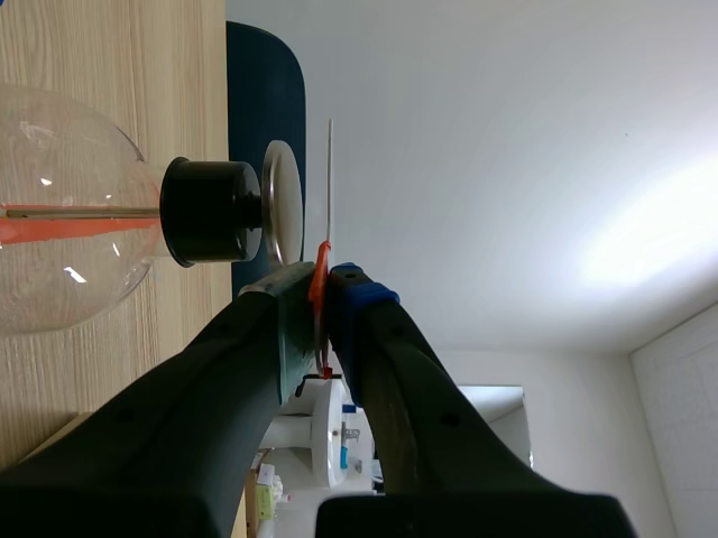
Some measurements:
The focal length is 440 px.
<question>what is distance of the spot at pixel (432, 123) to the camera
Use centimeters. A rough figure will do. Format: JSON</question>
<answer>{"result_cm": 119}</answer>
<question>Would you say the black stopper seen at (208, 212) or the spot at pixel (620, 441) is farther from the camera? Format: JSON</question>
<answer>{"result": "spot at pixel (620, 441)"}</answer>
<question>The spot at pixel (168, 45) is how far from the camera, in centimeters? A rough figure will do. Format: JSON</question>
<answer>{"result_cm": 38}</answer>
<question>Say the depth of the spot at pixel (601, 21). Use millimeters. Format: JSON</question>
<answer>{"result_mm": 938}</answer>
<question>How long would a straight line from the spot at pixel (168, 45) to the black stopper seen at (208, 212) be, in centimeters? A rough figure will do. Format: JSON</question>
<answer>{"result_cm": 32}</answer>
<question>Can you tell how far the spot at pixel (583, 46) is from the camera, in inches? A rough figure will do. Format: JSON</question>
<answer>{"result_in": 39}</answer>
